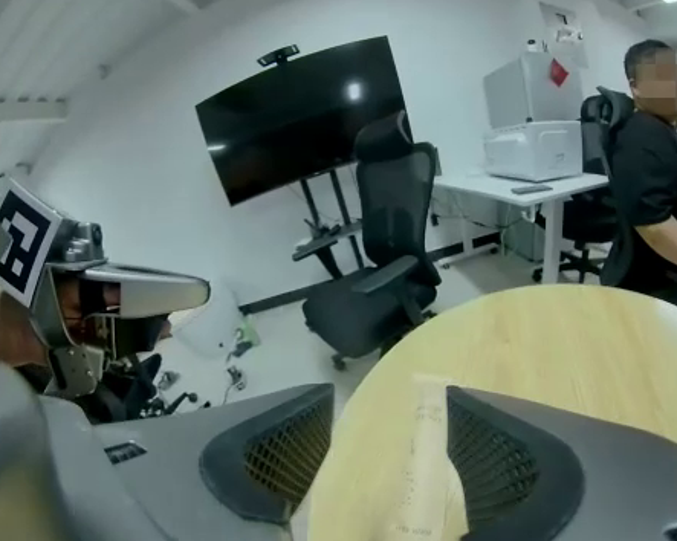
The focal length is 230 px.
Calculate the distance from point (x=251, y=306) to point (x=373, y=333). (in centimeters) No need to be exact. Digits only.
197
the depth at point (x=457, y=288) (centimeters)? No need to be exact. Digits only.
179
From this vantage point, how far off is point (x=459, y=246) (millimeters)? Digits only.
2271
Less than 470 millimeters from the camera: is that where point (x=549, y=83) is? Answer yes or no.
no
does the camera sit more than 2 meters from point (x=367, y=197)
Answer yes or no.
no
